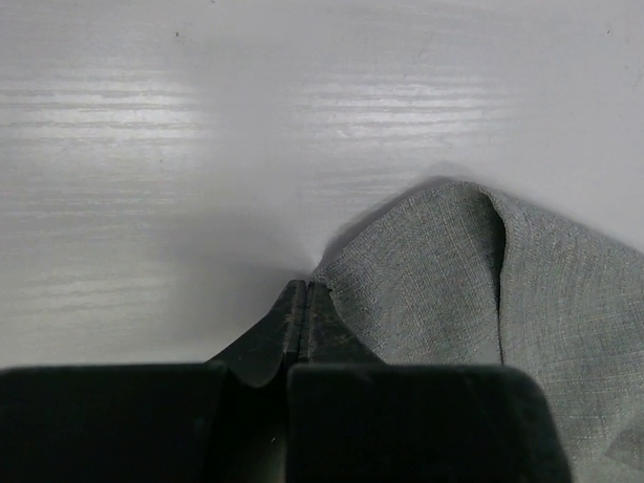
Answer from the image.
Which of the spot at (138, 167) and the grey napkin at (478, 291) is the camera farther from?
The grey napkin at (478, 291)
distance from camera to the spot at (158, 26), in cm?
11.4 centimetres
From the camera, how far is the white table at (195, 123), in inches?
4.9 inches
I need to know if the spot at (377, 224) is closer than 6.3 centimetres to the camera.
Nope
